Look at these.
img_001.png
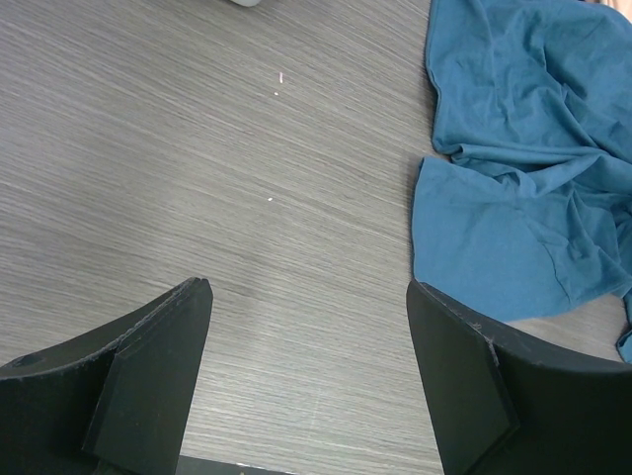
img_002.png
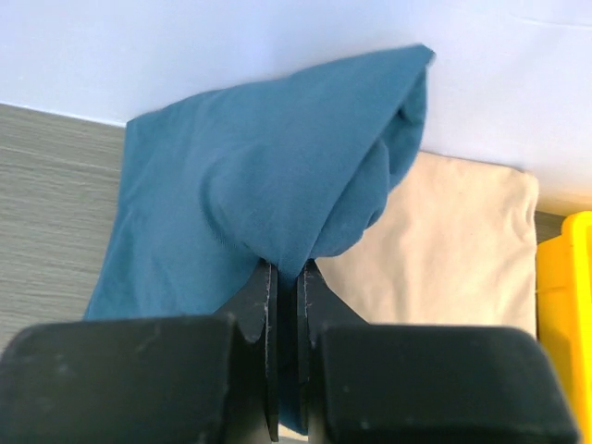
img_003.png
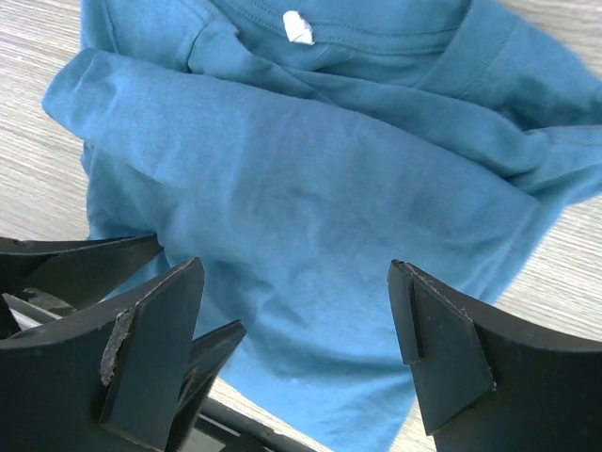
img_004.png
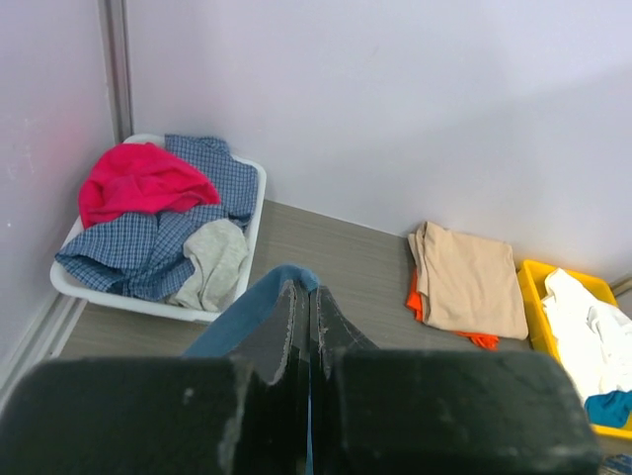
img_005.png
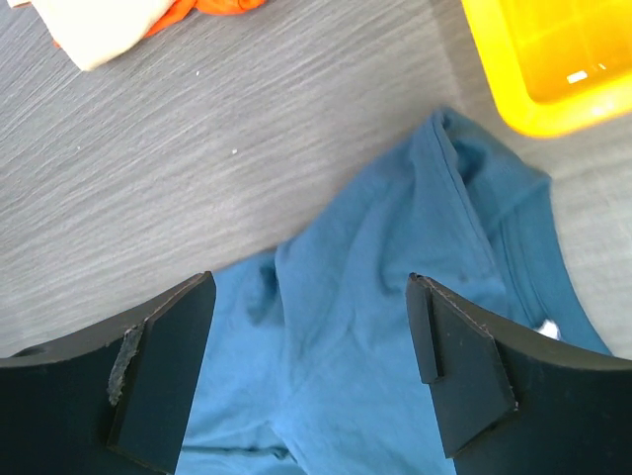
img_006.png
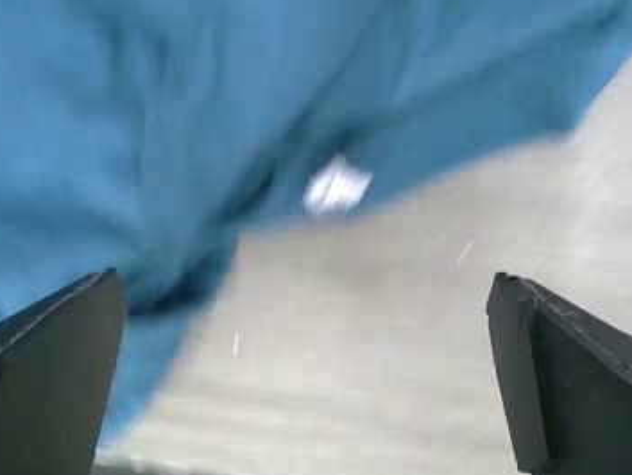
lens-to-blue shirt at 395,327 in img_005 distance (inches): 9.5
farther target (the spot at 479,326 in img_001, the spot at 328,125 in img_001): spot at 328,125 in img_001
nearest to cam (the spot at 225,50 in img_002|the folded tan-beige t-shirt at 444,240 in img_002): spot at 225,50 in img_002
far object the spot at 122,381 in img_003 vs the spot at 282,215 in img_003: spot at 282,215 in img_003
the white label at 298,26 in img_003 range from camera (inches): 7.4
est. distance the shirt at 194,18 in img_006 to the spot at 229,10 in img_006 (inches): 0.5
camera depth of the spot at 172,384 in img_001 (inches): 4.2
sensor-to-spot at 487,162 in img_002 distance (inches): 11.4
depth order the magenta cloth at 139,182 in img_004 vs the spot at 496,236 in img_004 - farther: spot at 496,236 in img_004
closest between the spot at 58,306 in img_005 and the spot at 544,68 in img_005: spot at 544,68 in img_005
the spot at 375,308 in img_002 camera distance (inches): 10.7
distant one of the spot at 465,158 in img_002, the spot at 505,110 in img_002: spot at 465,158 in img_002
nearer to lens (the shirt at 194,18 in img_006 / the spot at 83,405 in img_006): spot at 83,405 in img_006
